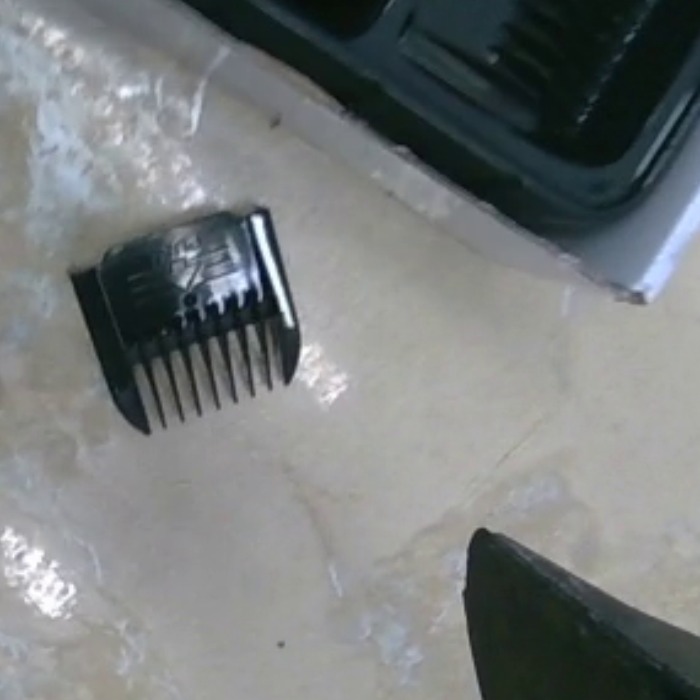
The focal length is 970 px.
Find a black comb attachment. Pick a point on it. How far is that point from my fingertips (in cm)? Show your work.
Where the fingertips would meet: pixel (201, 551), depth ≈ 14.9 cm
Black comb attachment: pixel (187, 308), depth ≈ 23.0 cm
Ahead = object depth - fingertip depth = 23.0 - 14.9 = 8.1 cm
Right of the fingertips ≈ -0.4 cm
Down from the fingertips ≈ -4.8 cm
Straight-line distance = √(ahead² + right² + down²) = √(8.1² + (-0.4)² + (-4.8)²) = 9.4 cm
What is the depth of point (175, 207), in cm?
23.1
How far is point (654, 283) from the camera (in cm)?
19.5
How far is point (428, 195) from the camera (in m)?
0.211
